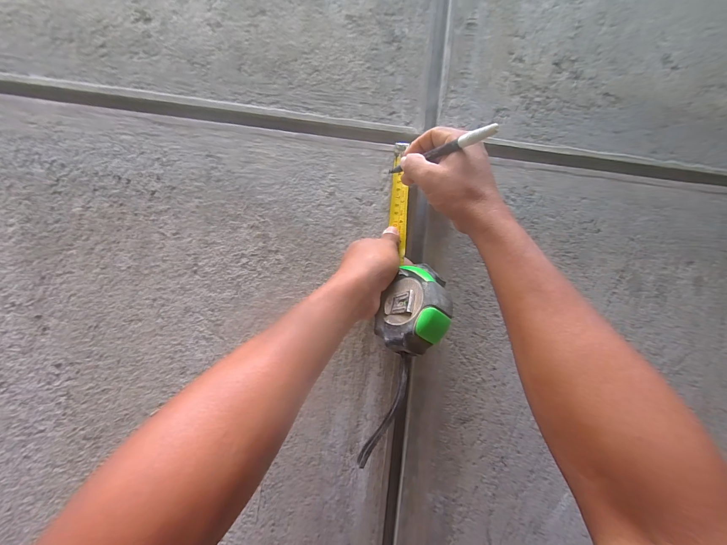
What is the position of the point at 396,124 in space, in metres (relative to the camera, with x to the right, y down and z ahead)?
(0.042, -0.188, 0.389)

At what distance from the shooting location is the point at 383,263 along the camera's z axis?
0.970 feet

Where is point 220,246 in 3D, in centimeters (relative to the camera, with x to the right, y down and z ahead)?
(-17.5, -3.2, 37.4)

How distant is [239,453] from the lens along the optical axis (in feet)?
0.583

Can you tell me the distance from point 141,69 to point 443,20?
377mm

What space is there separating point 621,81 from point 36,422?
834 mm

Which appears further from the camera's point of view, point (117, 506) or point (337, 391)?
point (337, 391)

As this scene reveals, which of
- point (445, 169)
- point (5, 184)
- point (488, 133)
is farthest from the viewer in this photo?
point (5, 184)

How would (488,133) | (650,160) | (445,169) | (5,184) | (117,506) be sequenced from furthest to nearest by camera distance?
1. (650,160)
2. (5,184)
3. (445,169)
4. (488,133)
5. (117,506)

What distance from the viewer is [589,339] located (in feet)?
0.696

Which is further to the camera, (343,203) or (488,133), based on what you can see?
(343,203)

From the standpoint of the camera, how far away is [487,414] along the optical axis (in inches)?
15.74

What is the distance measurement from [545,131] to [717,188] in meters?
0.241

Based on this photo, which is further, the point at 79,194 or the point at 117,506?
the point at 79,194

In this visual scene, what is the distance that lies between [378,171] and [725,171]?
45.8 cm

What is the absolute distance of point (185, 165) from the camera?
372 millimetres

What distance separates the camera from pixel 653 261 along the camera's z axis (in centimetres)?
41.0

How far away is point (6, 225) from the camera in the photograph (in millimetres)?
352

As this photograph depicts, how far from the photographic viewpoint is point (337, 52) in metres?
0.383

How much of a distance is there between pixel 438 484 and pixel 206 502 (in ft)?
1.093

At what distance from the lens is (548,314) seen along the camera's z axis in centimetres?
22.9

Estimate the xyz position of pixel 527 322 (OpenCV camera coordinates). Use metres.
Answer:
(0.127, 0.039, 0.237)

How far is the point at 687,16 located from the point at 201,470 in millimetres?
726
